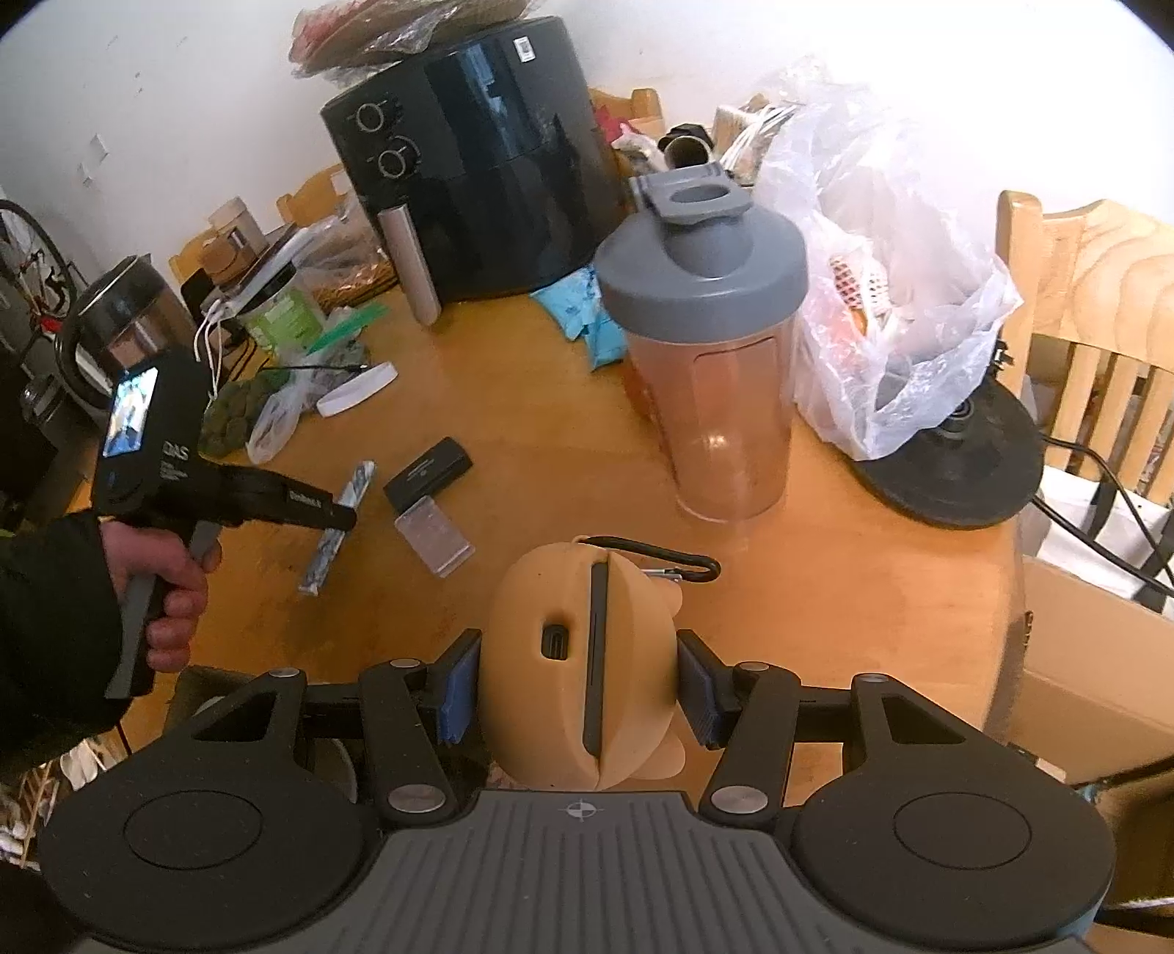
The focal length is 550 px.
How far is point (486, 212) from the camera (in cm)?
48.3
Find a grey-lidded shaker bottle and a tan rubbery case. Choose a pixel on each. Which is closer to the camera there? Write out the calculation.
Grey-lidded shaker bottle: at (709, 368), depth ≈ 21.8 cm
Tan rubbery case: at (544, 661), depth ≈ 10.8 cm
Comparison: 10.8 < 21.8
Answer: tan rubbery case
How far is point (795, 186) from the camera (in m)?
0.299
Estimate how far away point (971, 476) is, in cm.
27.7
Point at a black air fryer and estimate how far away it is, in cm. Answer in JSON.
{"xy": [478, 162], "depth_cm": 44.1}
